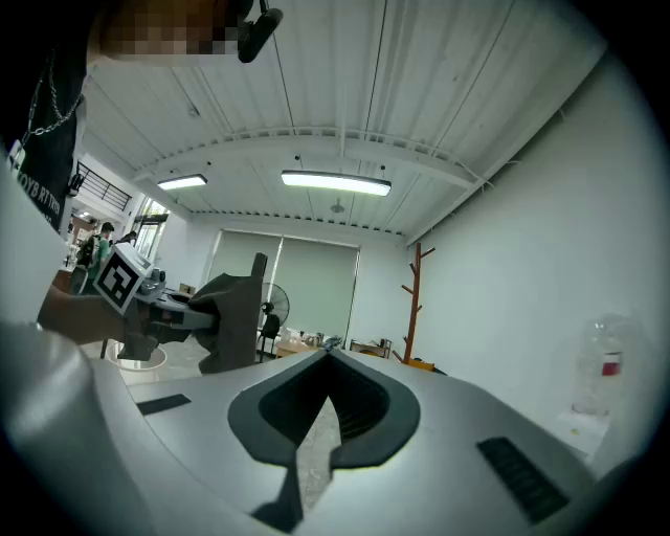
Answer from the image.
Between the coat rack at pixel (415, 300) and the spot at (467, 324), the lens is nearest to the coat rack at pixel (415, 300).
Between the spot at (405, 184) and the spot at (195, 245), the lens is nearest to the spot at (405, 184).
Between the spot at (198, 283) and the spot at (272, 174), the lens is nearest to the spot at (272, 174).
Between the spot at (432, 160) and the spot at (284, 287), the lens is nearest to the spot at (432, 160).
The segment joining the coat rack at pixel (415, 300) and the spot at (198, 283) has a length of 4.1 m.
